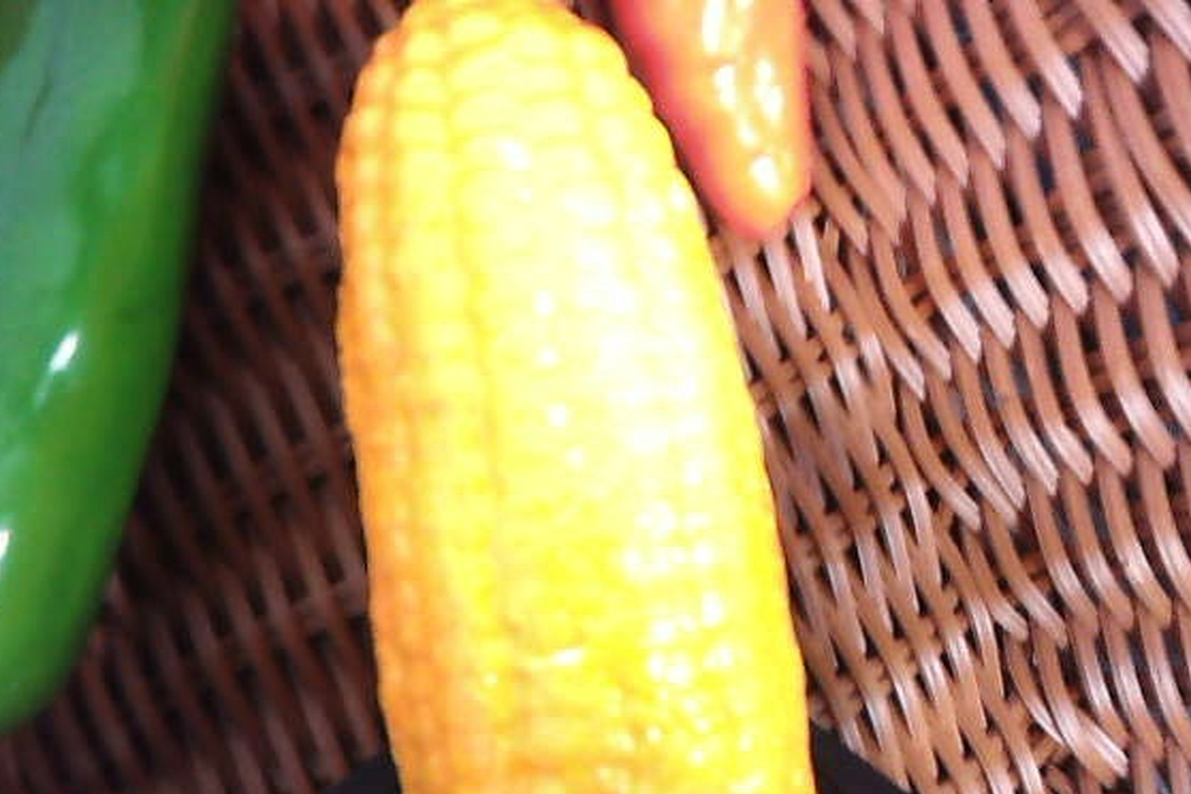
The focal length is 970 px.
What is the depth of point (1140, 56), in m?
0.103
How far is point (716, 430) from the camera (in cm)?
8.5
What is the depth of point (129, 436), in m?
0.112
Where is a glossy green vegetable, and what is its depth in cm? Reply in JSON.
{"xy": [45, 361], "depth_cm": 10.2}
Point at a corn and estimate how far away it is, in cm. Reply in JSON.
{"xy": [579, 534], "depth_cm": 8.0}
